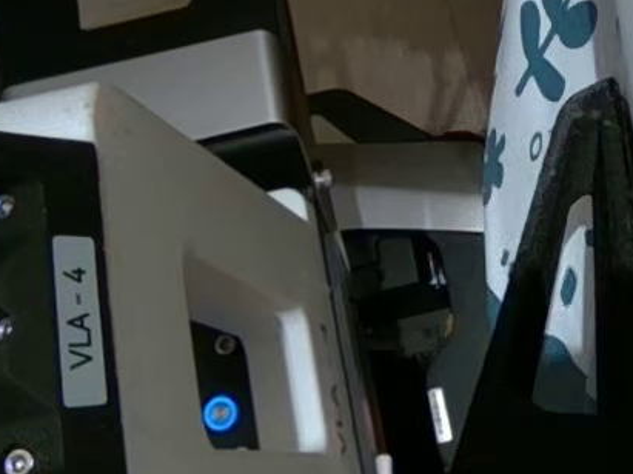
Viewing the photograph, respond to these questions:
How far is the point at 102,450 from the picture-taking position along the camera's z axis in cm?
24.8

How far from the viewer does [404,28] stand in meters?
1.170

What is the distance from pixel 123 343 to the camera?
0.862 feet

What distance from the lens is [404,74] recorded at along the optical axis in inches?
45.55

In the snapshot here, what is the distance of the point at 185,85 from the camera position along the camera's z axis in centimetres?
53.1

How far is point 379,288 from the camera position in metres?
0.884

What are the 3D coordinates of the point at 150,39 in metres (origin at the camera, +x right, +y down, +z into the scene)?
(-0.085, -0.106, 0.551)

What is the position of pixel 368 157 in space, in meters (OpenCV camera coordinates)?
(0.046, -0.070, 0.871)

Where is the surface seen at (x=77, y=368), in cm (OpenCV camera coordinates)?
(-5.2, 2.9, 25.0)

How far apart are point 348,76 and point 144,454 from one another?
0.959m

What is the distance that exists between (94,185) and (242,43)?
0.273 metres

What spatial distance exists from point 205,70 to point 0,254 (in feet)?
0.954

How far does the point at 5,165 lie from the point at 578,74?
0.171 metres

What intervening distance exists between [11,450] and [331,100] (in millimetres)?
710

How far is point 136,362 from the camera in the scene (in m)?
0.266

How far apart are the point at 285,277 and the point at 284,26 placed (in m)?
0.160

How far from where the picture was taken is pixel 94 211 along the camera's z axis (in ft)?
0.870

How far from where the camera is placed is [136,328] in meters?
0.270
